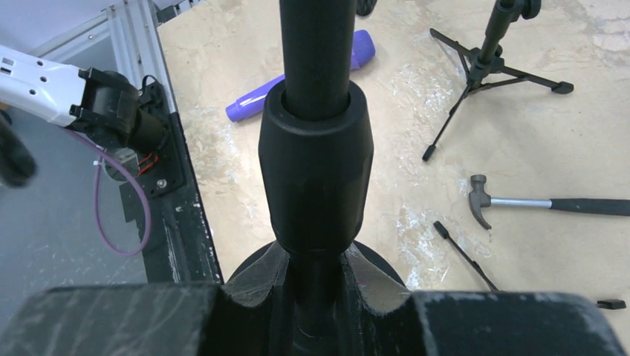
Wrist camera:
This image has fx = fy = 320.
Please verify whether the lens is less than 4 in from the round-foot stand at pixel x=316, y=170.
Yes
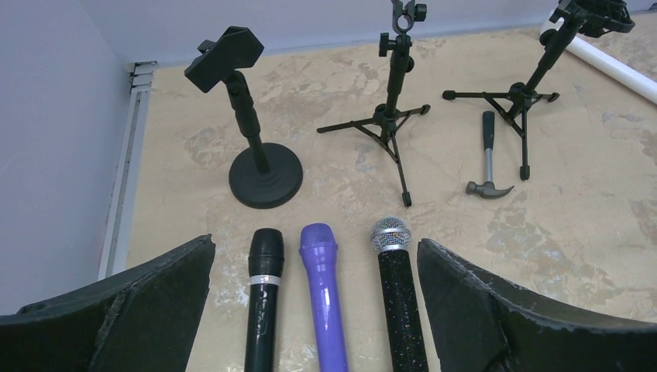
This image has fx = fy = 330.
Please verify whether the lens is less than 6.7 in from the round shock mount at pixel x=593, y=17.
No
